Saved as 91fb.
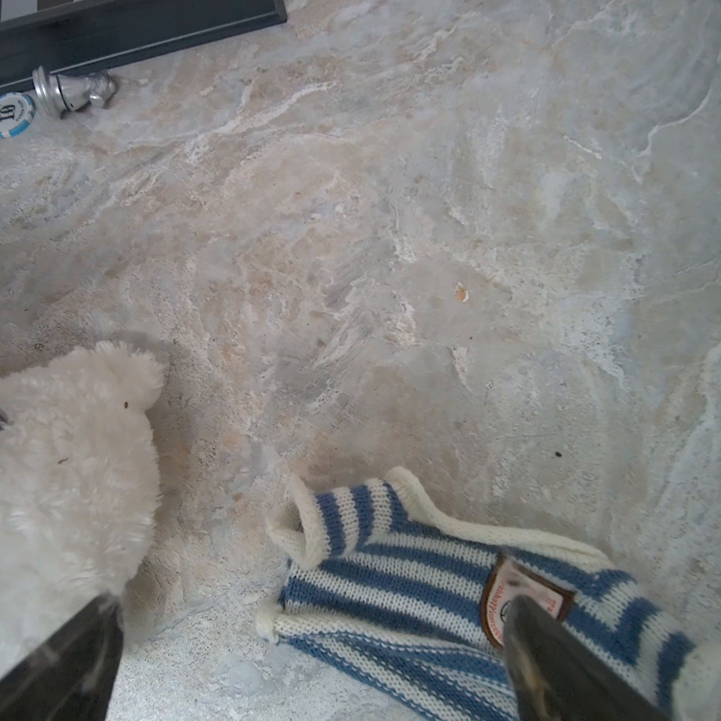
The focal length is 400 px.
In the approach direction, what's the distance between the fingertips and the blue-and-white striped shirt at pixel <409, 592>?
7.0 centimetres ahead.
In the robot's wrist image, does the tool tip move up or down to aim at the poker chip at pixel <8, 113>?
Head up to aim at the poker chip at pixel <8, 113>.
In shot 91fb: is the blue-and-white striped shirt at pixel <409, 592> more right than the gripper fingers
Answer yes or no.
yes
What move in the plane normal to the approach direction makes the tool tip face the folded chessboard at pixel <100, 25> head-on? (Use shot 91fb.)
14.7 centimetres to the left and 17.8 centimetres up.
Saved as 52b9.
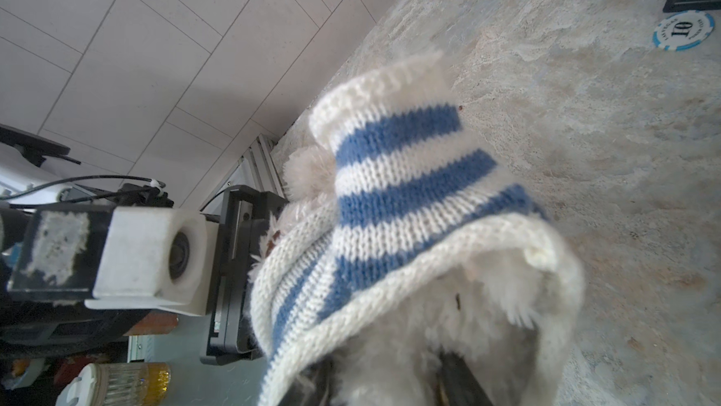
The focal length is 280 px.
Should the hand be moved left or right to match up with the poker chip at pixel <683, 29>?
Right, no doubt.
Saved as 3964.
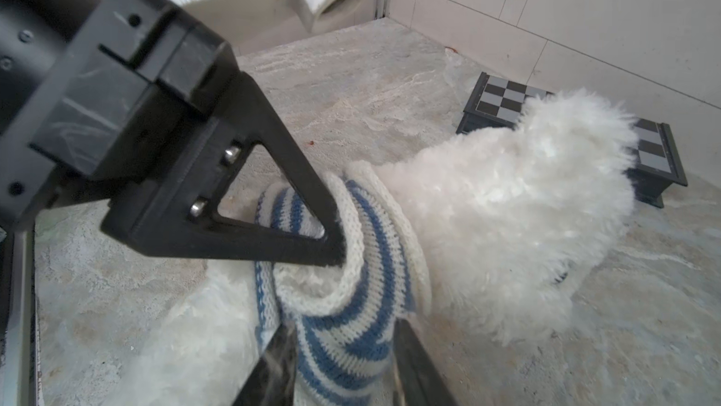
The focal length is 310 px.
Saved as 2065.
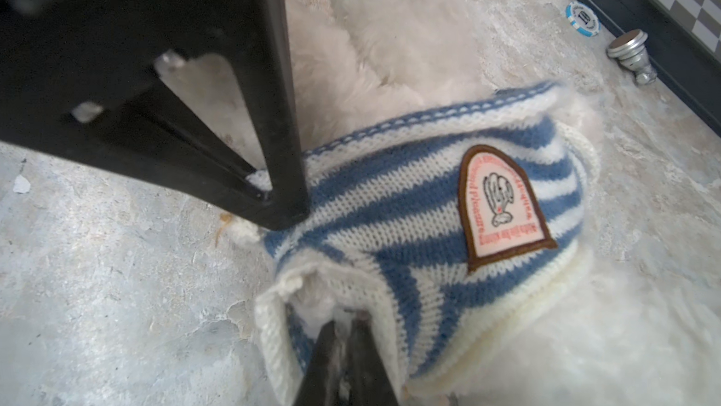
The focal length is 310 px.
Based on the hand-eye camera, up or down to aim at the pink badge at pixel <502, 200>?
Up from the camera's view.
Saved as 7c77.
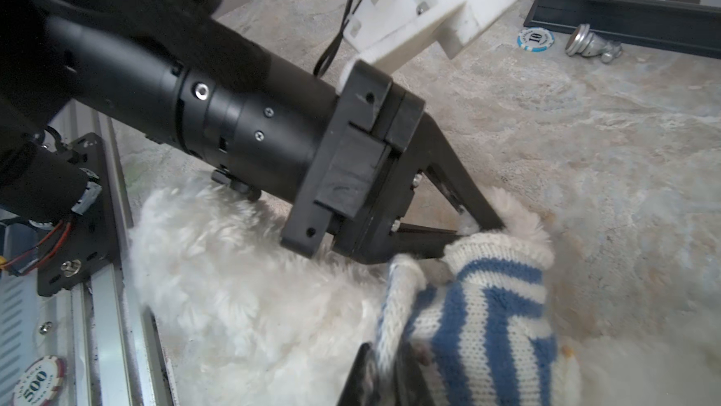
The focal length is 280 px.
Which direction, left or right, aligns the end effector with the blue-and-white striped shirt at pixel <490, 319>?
Right for the blue-and-white striped shirt at pixel <490, 319>.
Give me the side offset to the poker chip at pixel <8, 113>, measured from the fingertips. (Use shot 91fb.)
About 22.7 centimetres to the left, I think.
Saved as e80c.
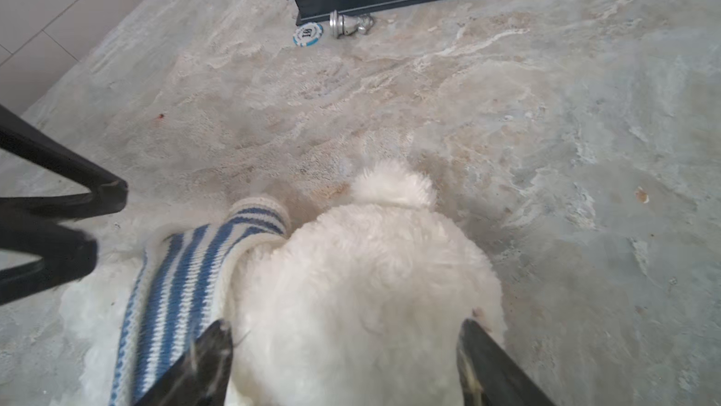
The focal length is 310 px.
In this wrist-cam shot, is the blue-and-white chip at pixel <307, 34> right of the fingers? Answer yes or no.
no
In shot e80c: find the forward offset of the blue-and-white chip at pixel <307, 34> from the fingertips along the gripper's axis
Estimated 37.3 centimetres.
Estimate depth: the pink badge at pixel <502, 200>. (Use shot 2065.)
Somewhere near 10.3 centimetres.
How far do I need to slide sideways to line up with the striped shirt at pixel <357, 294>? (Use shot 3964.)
It's 0.9 centimetres to the right.
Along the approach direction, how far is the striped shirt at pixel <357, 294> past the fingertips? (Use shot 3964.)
2.7 centimetres or so.
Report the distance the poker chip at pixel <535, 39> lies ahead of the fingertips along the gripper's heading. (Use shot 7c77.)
31.6 centimetres in the pointing direction.
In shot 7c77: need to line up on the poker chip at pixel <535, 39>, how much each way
19.4 centimetres to the right and 9.8 centimetres up to line up with the poker chip at pixel <535, 39>.
